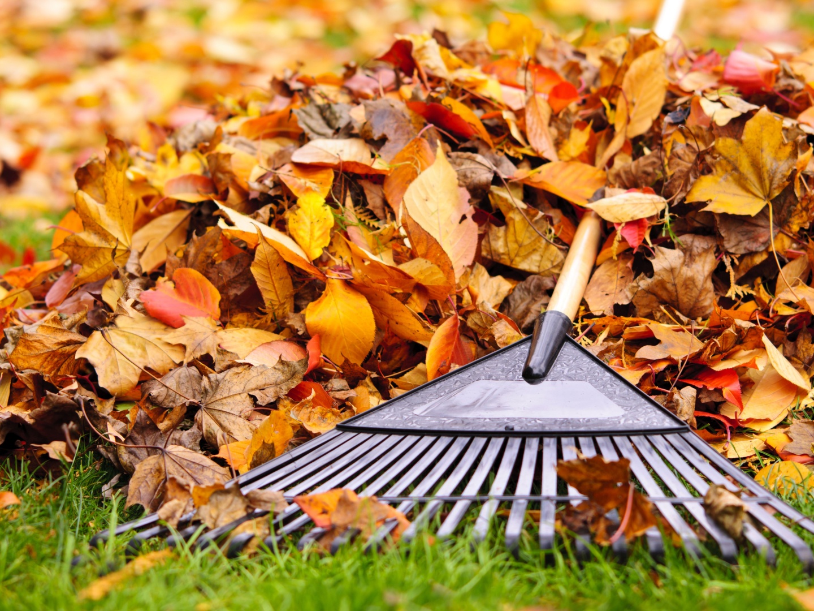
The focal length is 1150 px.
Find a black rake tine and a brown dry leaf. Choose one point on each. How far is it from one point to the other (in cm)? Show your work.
Black rake tine: at (750, 506), depth ~ 80.9 cm
Brown dry leaf: at (443, 211), depth ~ 103.0 cm
Difference across the image ~ 29.6 cm
Depth difference = 103.0 - 80.9 = 22.1 cm
Straight-line distance = sqrt(difference across the image**2 + depth difference**2) = sqrt(29.6**2 + 22.1**2) = 36.9 cm
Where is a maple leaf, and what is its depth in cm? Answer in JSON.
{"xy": [748, 168], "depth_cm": 103.0}
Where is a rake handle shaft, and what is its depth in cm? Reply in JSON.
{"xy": [564, 300], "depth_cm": 100.8}
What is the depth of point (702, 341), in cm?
100.6
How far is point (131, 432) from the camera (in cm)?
95.6
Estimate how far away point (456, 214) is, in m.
1.034
